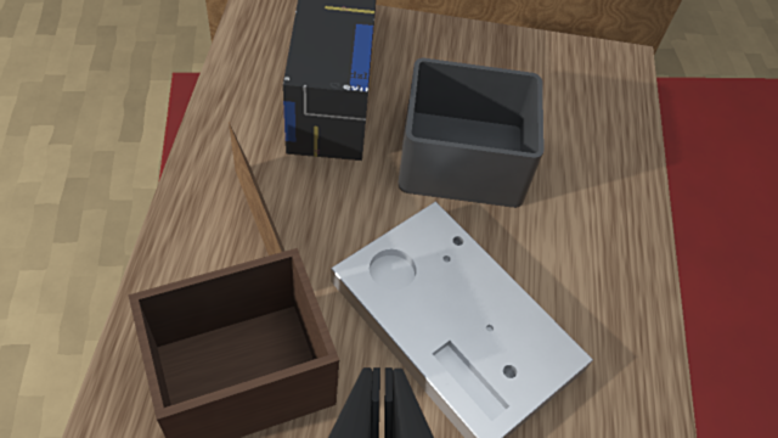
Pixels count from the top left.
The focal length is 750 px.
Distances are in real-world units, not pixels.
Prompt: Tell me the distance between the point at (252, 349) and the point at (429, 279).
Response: About 122 mm

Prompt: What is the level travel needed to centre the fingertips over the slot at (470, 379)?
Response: About 141 mm

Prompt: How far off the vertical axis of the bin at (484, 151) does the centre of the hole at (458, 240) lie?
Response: About 87 mm

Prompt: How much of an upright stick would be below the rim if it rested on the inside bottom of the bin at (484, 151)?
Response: About 55 mm

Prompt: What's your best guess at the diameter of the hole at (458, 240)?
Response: About 8 mm

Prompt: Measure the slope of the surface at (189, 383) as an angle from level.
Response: About 0 deg

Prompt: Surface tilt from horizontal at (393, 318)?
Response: About 0 deg

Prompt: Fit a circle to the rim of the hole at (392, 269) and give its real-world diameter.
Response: About 31 mm

